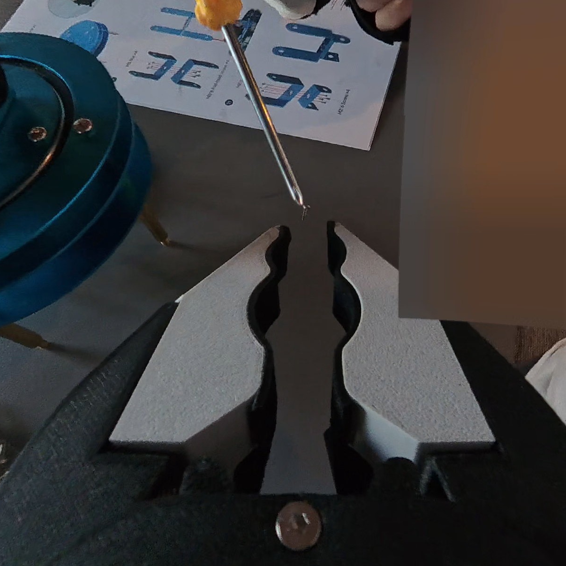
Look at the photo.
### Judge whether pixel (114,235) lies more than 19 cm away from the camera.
No

